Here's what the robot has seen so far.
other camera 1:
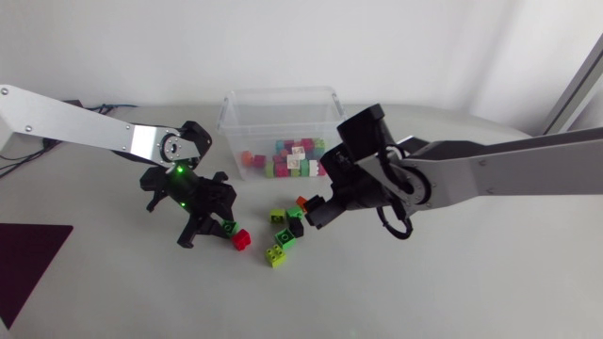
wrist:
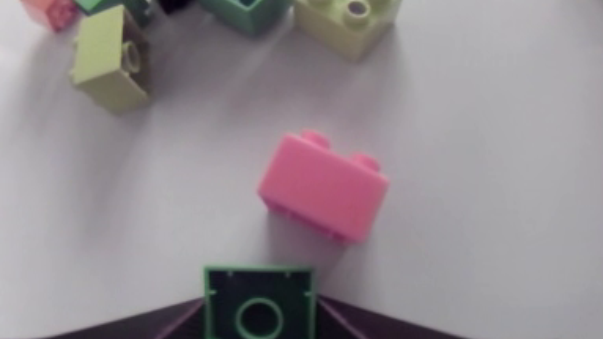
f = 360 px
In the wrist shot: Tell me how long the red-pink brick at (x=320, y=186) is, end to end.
31 millimetres
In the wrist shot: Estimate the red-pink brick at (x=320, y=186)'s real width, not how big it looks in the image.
20 millimetres
